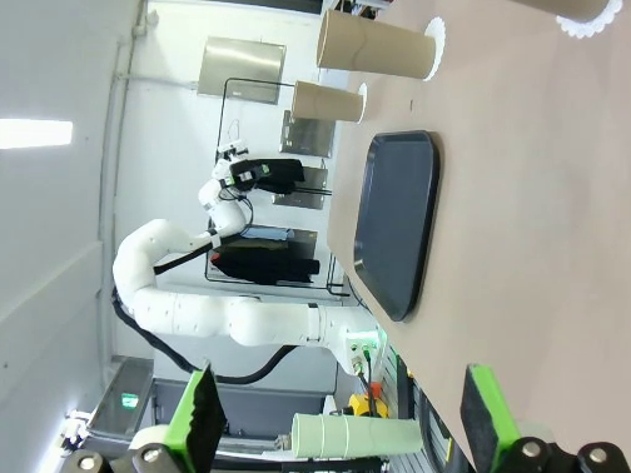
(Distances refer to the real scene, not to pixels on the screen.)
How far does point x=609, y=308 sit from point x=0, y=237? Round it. 302 cm
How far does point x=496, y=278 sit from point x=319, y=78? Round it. 442 cm
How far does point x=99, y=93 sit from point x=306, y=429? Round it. 399 cm
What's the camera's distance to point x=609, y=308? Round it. 24 cm
